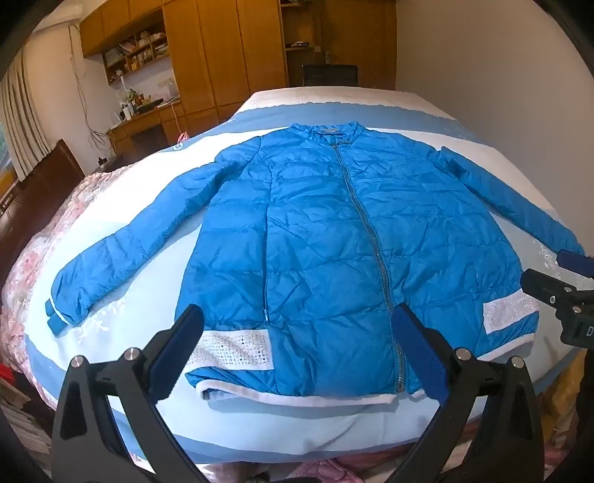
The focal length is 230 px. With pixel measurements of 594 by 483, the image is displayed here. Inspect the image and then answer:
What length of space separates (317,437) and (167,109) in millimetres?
2734

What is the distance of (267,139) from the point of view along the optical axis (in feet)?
1.579

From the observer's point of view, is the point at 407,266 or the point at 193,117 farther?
the point at 193,117

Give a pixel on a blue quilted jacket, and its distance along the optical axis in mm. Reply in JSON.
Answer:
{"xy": [316, 238], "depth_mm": 266}

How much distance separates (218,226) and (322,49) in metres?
2.806

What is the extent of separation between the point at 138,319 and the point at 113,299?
0.077 meters

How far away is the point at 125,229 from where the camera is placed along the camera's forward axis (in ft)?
1.153

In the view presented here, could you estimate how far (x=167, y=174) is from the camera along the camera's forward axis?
47.4 centimetres

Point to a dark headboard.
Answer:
[45, 178]

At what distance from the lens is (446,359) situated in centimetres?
5.9

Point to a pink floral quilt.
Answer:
(41, 253)

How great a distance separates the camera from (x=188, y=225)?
0.338m

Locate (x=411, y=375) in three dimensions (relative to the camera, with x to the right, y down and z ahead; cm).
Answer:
(9.7, 11.3, 15.5)

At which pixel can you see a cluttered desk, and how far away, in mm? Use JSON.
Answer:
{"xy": [149, 115], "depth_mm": 1838}

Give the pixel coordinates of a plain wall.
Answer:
(501, 93)

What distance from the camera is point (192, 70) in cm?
156.5

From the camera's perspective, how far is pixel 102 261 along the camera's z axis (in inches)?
11.09

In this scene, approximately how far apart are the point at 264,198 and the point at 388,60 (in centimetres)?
300.8

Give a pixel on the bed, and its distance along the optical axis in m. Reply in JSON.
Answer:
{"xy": [290, 427], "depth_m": 0.151}

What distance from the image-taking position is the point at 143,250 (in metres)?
0.301

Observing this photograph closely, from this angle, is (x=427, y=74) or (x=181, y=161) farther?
(x=427, y=74)

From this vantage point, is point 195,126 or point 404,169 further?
point 195,126

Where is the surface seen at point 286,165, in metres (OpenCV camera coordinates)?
(-0.021, -0.144, 0.402)
